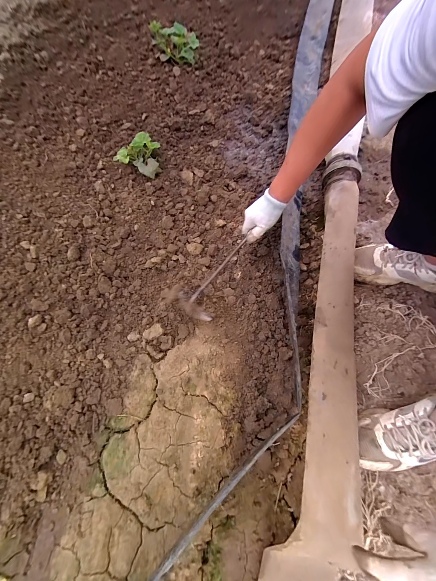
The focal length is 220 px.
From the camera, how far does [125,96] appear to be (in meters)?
0.794

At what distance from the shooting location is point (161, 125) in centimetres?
76.9

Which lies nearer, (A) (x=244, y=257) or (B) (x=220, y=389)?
(B) (x=220, y=389)

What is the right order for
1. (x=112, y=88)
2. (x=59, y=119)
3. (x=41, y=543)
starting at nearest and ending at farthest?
(x=41, y=543) → (x=59, y=119) → (x=112, y=88)

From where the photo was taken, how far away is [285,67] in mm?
875

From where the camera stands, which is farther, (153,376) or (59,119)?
(59,119)

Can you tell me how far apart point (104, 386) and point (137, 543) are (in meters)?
0.315

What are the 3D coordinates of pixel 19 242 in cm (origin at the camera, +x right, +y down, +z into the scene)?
(-55.5, -13.5, 61.3)

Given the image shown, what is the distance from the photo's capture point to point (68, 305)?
593 millimetres

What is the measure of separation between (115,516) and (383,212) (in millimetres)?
981

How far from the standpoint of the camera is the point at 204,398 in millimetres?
509

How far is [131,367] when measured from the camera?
54.4 cm

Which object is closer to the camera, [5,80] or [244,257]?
[244,257]

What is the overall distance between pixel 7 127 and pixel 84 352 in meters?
0.756

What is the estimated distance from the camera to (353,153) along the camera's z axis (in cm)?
61.4

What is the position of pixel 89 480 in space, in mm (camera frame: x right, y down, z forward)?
(-283, 418, 480)

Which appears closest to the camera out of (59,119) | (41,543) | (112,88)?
(41,543)

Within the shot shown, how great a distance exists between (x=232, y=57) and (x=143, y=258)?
978 millimetres

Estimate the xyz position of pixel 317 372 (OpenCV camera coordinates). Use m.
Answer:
(0.180, 0.150, 0.398)

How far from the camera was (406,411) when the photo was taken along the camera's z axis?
40.3cm

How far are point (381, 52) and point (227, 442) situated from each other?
0.636 meters

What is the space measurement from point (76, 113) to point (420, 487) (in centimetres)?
131.9

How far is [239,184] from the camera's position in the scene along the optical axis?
0.701 meters
